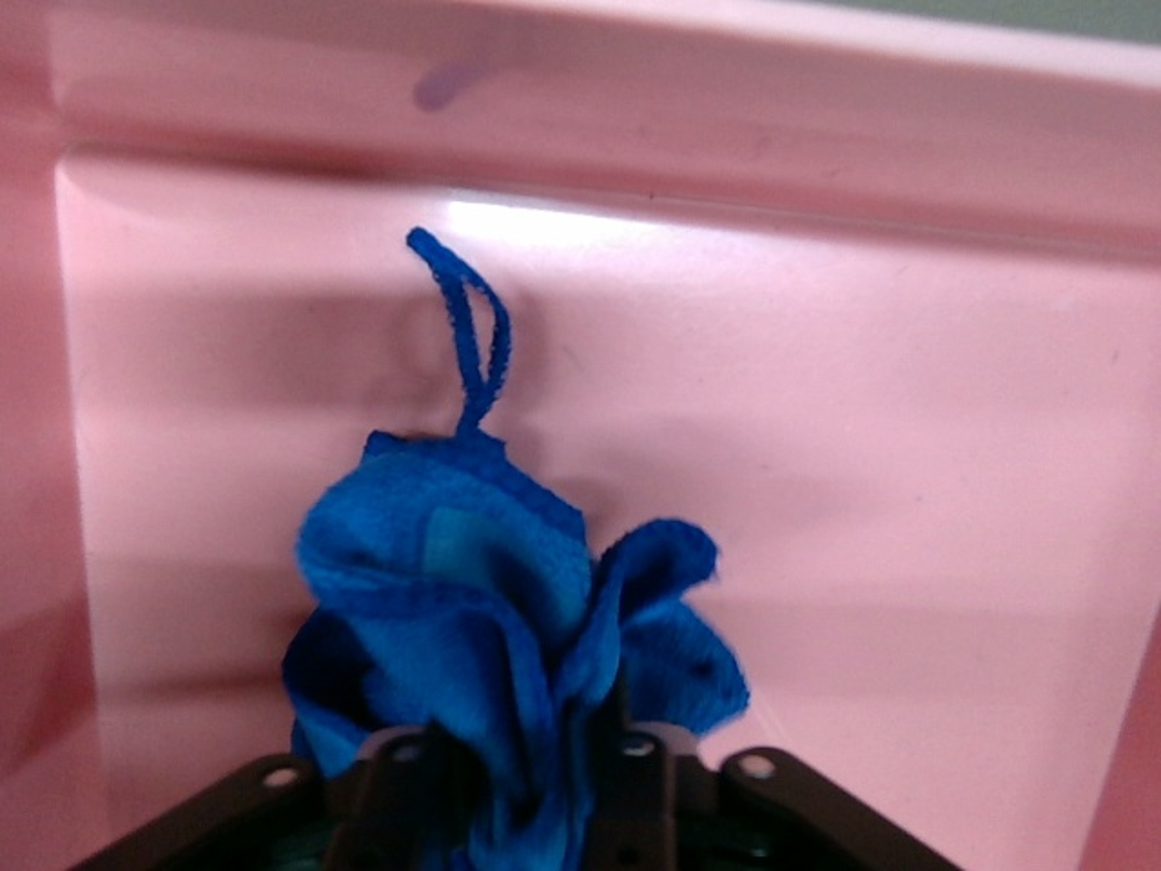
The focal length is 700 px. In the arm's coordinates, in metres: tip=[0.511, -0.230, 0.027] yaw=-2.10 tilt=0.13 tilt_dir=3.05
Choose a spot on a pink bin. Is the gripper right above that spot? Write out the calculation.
Pink bin: pixel (824, 262)
Spot straight below the gripper: (538, 693)
Offset right in the picture ≈ 0.072 m
Offset up in the picture ≈ 0.097 m
Picture right, in the arm's axes = (cos(yaw), sin(yaw)) = (cos(-2.10), sin(-2.10)) = (-0.505, -0.863)
Picture up, in the arm's axes = (-sin(yaw), cos(yaw)) = (0.863, -0.505)
Move = offset right · picture right + offset up · picture up = 0.072 · (-0.505, -0.863) + 0.097 · (0.863, -0.505) = (0.047, -0.111) m
New position = tip + move = (0.511, -0.230) + (0.047, -0.111) = (0.558, -0.341) m
Distance to move = √(0.047² + (-0.111)²) = 0.121 m
Lined up (within 0.02 m)? 0.121 ≥ 0.02, so no
